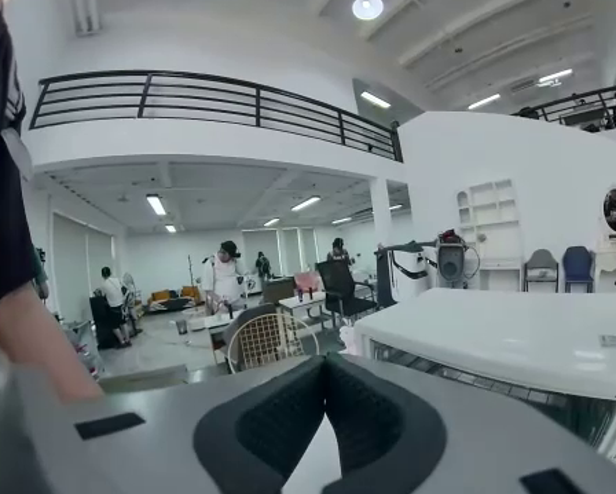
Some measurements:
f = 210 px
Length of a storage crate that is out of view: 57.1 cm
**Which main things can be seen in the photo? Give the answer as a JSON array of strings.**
["black railing", "ceiling lights", "people", "chairs", "tables", "white shelves", "black gripper jaws"]

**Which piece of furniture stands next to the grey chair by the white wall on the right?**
A blue chair

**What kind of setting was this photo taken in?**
A large white indoor workspace with an upper level

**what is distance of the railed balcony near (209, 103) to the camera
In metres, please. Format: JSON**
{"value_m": 2.35}

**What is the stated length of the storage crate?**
The storage crate is stated to be 57.1 cm long.

